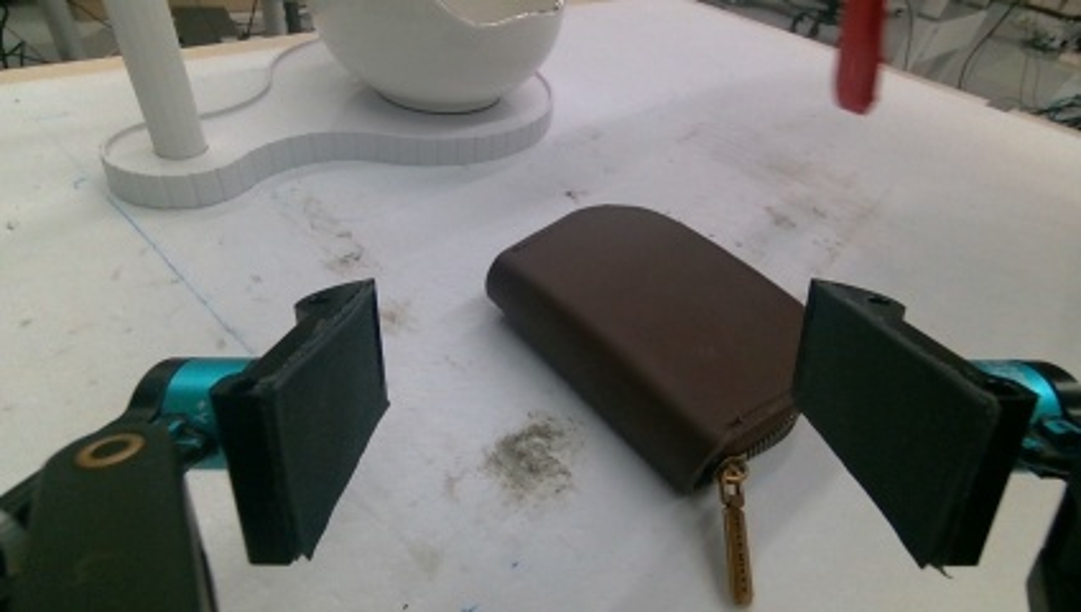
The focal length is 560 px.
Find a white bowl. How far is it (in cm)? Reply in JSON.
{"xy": [447, 49], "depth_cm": 26.2}
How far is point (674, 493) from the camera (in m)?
0.167
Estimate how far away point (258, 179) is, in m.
0.255
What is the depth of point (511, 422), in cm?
17.7
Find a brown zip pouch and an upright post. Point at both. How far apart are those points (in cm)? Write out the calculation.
Brown zip pouch: at (651, 345), depth: about 17.5 cm
Upright post: at (154, 70), depth: about 21.7 cm
Difference in the image plane: about 21.6 cm
Depth difference = 21.7 - 17.5 = 4.2 cm
Distance = sqrt(difference in the image plane^2 + depth difference^2) = sqrt(21.6^2 + 4.2^2) = 22.0 cm
